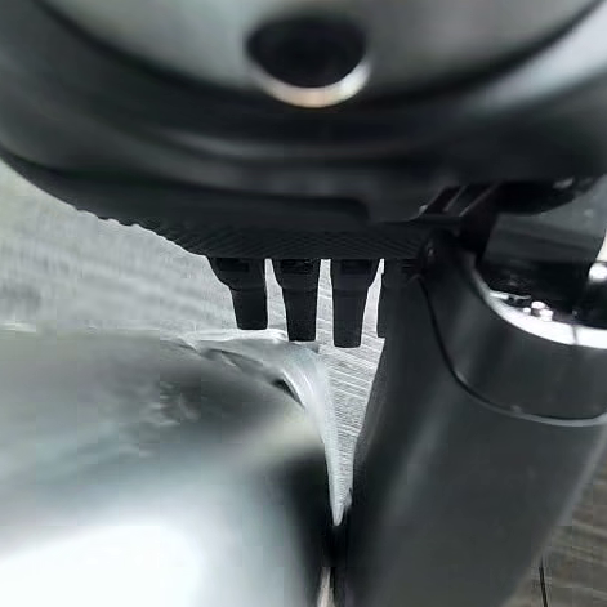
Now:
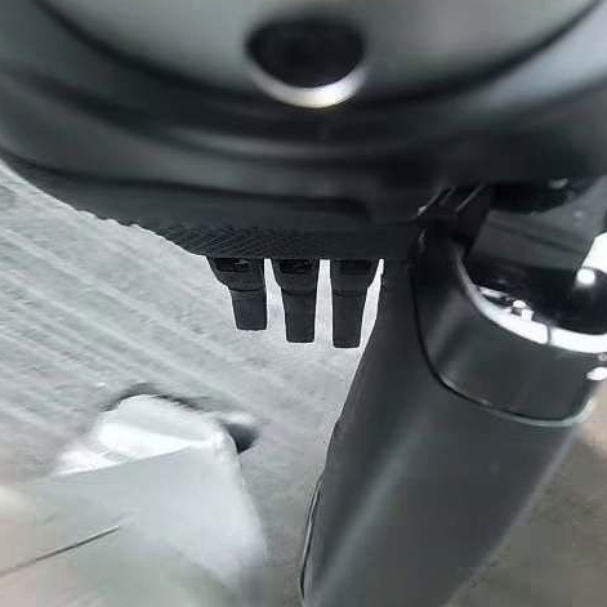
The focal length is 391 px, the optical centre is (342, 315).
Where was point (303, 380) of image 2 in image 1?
[357, 413]
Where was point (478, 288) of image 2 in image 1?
moved
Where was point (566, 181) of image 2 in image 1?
on the gripper
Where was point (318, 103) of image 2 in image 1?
moved
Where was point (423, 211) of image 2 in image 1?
on the gripper
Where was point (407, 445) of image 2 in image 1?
moved
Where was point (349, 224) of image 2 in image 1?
on the gripper
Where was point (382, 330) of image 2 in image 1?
on the gripper
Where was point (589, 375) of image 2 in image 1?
on the gripper
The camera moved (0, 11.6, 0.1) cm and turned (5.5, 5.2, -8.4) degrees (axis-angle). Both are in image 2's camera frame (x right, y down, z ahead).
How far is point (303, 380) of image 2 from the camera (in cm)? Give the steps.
In image 1: (357, 413)
Lens distortion: small
With the camera's turn undone = (357, 413) rotated by (-5.5, -5.2, 8.4) degrees = (304, 453)
Disparity in y = 453 - 380 = 73 px
Pixels from centre = 453 - 315 = 138 px
Depth = (focal length × move down - pixels from centre × move ahead) / disparity = (391 × 11.6 - 138 × 0.1) / 73 = (4535.6 - 13.8) / 73 = 4521.8 / 73 = 61.9 cm
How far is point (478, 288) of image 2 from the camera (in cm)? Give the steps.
In image 1: it moved, so can't triangulate
Depth ≈ 6.5 cm
